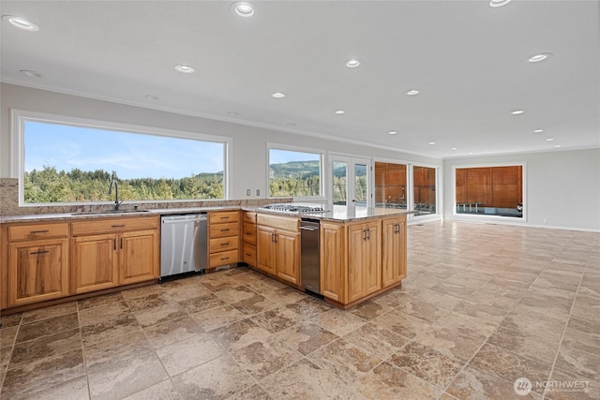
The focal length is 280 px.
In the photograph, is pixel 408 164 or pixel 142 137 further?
pixel 408 164

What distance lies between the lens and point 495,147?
26.3 ft

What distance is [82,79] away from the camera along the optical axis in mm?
3113

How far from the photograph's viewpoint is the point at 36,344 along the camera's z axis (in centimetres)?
224

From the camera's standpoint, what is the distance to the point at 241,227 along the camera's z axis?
14.4ft

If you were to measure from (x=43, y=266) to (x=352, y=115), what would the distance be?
441cm

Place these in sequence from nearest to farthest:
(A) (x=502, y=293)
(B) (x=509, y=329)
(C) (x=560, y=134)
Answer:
(B) (x=509, y=329) < (A) (x=502, y=293) < (C) (x=560, y=134)

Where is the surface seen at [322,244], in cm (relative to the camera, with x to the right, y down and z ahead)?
(24, 47, 302)

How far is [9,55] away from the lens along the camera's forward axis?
8.45 ft

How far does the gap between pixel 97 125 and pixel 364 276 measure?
3793 mm

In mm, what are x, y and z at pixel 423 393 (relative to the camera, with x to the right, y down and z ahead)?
(730, 1150, 1686)

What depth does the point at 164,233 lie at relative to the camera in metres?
3.68

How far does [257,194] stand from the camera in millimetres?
5172

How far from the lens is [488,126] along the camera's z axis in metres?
5.39

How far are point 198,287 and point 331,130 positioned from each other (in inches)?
154

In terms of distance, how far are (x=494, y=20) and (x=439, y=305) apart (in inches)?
100

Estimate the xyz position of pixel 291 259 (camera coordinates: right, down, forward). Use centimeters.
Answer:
(-11, 73, 345)

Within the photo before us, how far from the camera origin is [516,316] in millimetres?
2703

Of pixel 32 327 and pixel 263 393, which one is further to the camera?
pixel 32 327

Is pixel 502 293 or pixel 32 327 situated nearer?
pixel 32 327

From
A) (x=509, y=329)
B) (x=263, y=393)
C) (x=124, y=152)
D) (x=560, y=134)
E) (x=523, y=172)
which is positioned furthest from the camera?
(x=523, y=172)

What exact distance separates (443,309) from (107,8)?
3.76 m

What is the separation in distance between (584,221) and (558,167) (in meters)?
1.64
